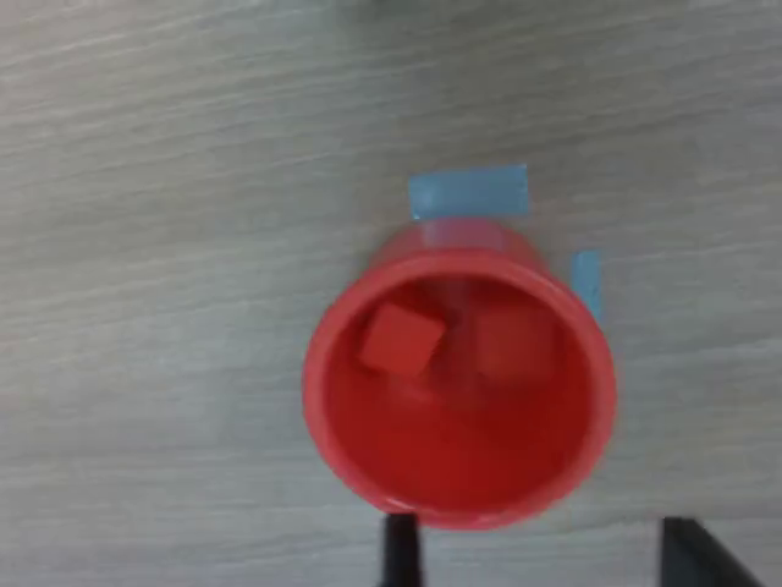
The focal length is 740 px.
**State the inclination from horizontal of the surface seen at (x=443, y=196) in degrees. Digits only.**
0

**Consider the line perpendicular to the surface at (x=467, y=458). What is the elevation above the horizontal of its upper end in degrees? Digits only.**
3

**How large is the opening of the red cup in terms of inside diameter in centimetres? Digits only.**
8.8

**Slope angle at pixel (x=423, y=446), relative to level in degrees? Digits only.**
87

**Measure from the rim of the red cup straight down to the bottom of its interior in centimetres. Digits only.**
6.9

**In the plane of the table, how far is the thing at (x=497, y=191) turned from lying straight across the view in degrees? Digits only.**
4

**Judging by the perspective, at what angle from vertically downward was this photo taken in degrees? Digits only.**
21

